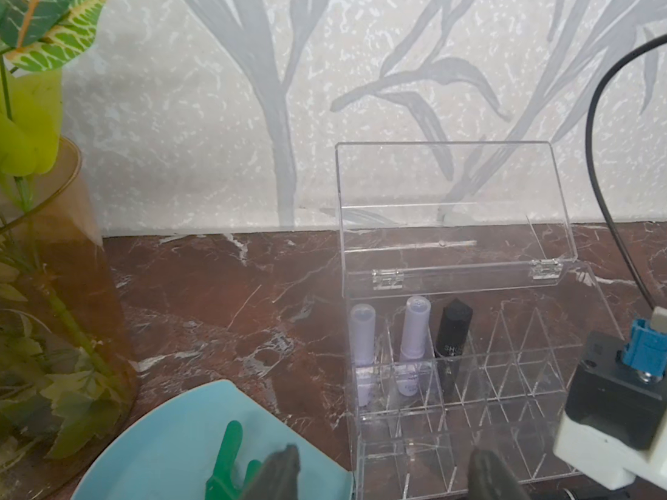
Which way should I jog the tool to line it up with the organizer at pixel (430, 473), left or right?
My answer: right.
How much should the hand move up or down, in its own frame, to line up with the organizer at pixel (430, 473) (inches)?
The gripper should go 6.3 in down.
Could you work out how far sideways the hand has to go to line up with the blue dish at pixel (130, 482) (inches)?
That's 6.0 in to the left.
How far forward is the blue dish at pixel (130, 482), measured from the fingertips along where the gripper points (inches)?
About 3.8 in.
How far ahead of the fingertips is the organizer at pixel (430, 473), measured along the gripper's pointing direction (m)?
Around 0.112 m to go.
